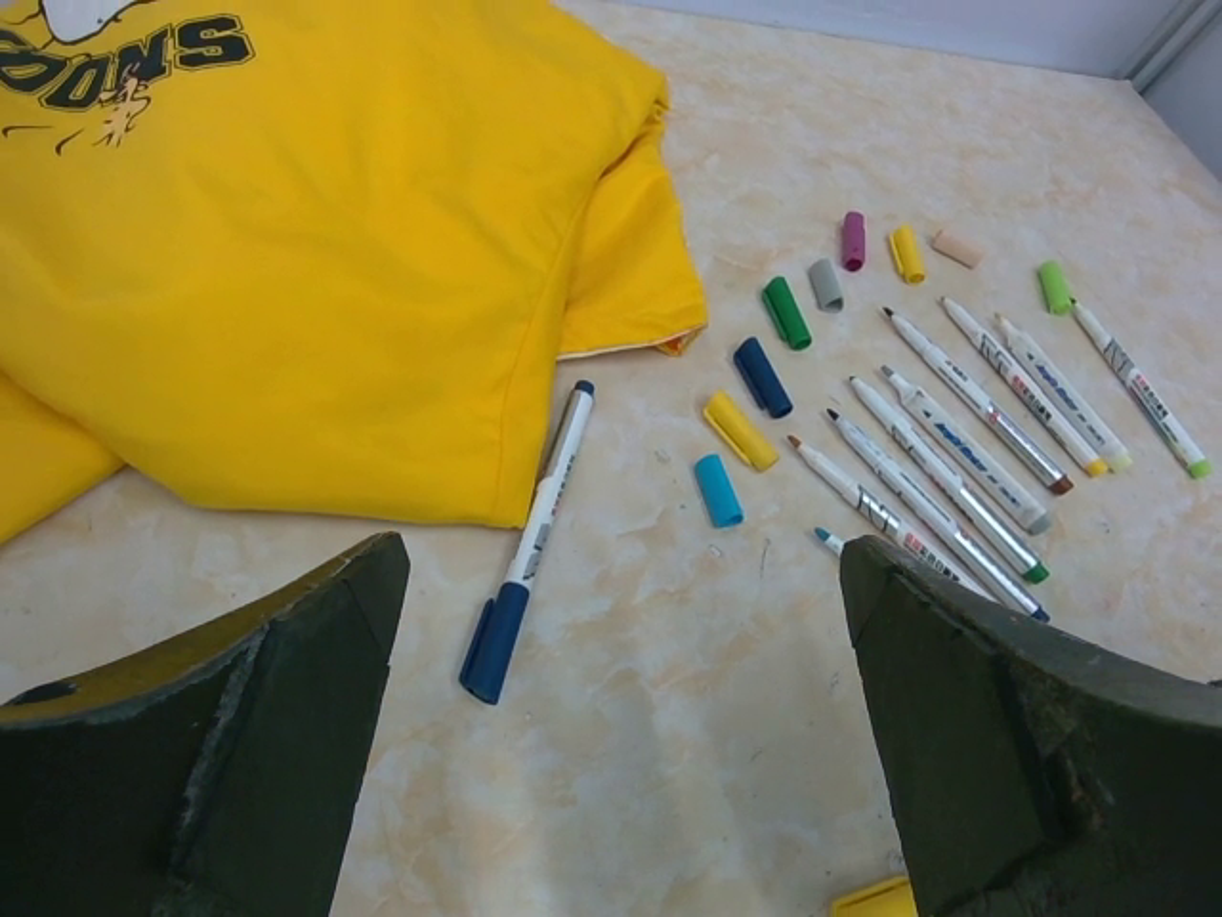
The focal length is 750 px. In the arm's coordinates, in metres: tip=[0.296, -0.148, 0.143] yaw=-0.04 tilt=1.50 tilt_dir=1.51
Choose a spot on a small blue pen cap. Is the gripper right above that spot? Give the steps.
Small blue pen cap: at (760, 381)
Spot straight below the gripper: (523, 731)
Offset right in the picture ≈ 0.096 m
Offset up in the picture ≈ 0.166 m
Picture right, in the arm's axes = (cos(yaw), sin(yaw)) = (cos(-0.04), sin(-0.04)) = (0.999, -0.040)
Picture up, in the arm's axes = (-sin(yaw), cos(yaw)) = (0.040, 0.999)
Move = offset right · picture right + offset up · picture up = 0.096 · (0.999, -0.040) + 0.166 · (0.040, 0.999) = (0.103, 0.162) m
Target = tip + move = (0.296, -0.148) + (0.103, 0.162) = (0.399, 0.014) m
Distance to move = √(0.103² + 0.162²) = 0.192 m
Lined up (within 0.02 m)? 0.192 ≥ 0.02, so no
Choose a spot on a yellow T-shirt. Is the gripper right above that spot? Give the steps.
Yellow T-shirt: at (312, 237)
Spot straight below the gripper: (523, 731)
Offset right in the picture ≈ -0.099 m
Offset up in the picture ≈ 0.145 m
Picture right, in the arm's axes = (cos(yaw), sin(yaw)) = (cos(-0.04), sin(-0.04)) = (0.999, -0.040)
Picture up, in the arm's axes = (-sin(yaw), cos(yaw)) = (0.040, 0.999)
Move = offset right · picture right + offset up · picture up = -0.099 · (0.999, -0.040) + 0.145 · (0.040, 0.999) = (-0.093, 0.149) m
Target = tip + move = (0.296, -0.148) + (-0.093, 0.149) = (0.203, 0.001) m
Distance to move = √((-0.093)² + 0.149²) = 0.176 m
Lined up (within 0.02 m)? 0.176 ≥ 0.02, so no
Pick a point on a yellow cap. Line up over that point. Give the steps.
Yellow cap: at (722, 415)
Spot straight below the gripper: (523, 731)
Offset right in the picture ≈ 0.075 m
Offset up in the picture ≈ 0.141 m
Picture right, in the arm's axes = (cos(yaw), sin(yaw)) = (cos(-0.04), sin(-0.04)) = (0.999, -0.040)
Picture up, in the arm's axes = (-sin(yaw), cos(yaw)) = (0.040, 0.999)
Move = offset right · picture right + offset up · picture up = 0.075 · (0.999, -0.040) + 0.141 · (0.040, 0.999) = (0.081, 0.138) m
Target = tip + move = (0.296, -0.148) + (0.081, 0.138) = (0.377, -0.010) m
Distance to move = √(0.081² + 0.138²) = 0.160 m
Lined up before moving (within 0.02 m)? 0.160 ≥ 0.02, so no
